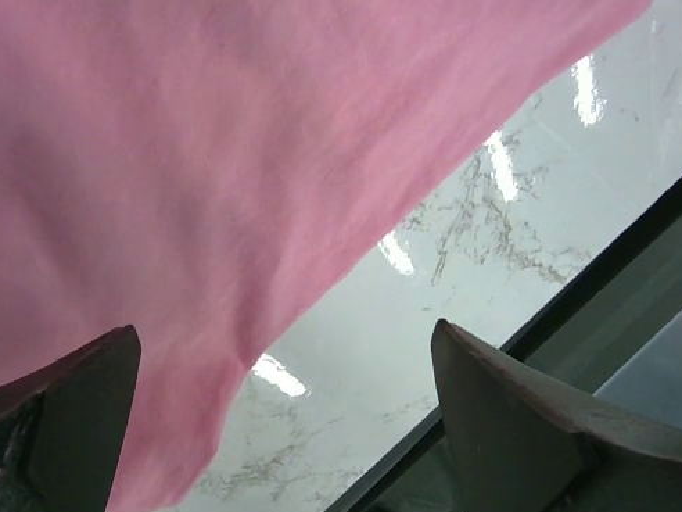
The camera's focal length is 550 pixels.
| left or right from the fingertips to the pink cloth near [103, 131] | Left |
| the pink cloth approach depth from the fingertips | 1.5 inches |
